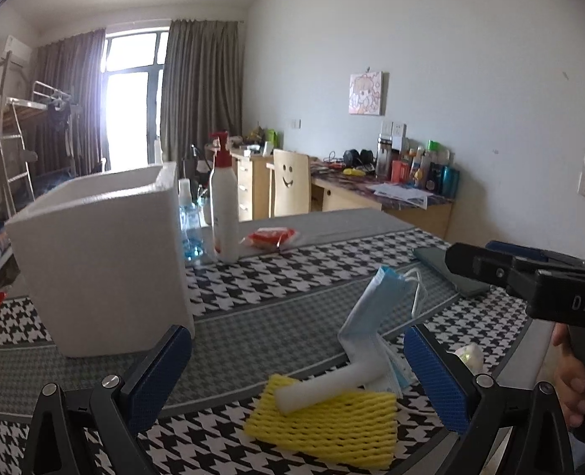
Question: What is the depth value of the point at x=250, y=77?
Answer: Close to 3.02 meters.

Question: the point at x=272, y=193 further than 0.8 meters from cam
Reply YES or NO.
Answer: YES

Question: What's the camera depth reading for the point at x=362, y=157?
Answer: It's about 1.37 meters away.

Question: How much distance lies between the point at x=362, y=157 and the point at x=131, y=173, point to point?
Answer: My estimate is 1.29 meters.

